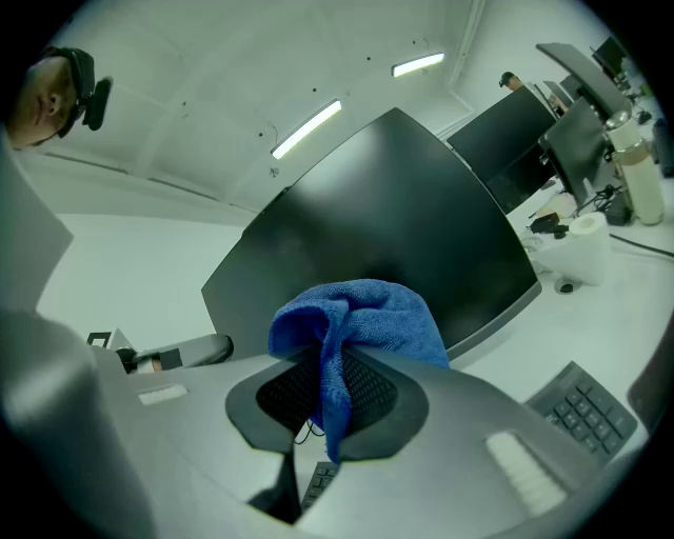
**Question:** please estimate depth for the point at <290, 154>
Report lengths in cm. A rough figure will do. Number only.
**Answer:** 251

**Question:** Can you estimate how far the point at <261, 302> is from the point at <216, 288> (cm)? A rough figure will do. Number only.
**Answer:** 14

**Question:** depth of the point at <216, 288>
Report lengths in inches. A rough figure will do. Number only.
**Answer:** 11

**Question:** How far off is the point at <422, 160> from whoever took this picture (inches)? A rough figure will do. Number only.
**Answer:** 6

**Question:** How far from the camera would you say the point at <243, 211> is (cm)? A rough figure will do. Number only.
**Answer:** 295

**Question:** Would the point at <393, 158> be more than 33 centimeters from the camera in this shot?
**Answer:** No

